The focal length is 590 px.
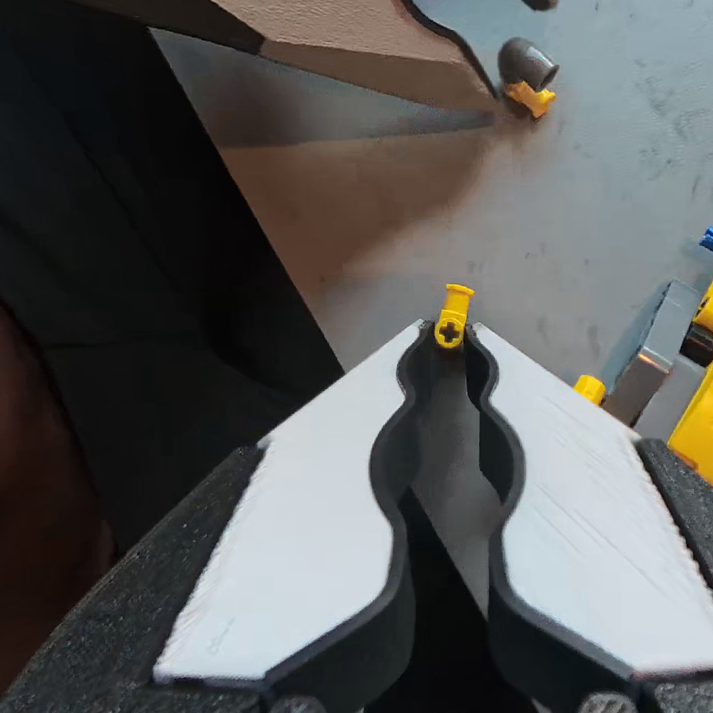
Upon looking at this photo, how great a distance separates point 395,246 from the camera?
162 mm

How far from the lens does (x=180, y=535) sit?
8.3 centimetres

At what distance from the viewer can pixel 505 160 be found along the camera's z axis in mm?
159

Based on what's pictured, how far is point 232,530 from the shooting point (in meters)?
0.08

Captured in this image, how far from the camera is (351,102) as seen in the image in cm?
17.2

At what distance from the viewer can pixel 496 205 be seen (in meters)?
0.16

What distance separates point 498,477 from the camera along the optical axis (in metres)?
0.11

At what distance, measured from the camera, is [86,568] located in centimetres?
24.6
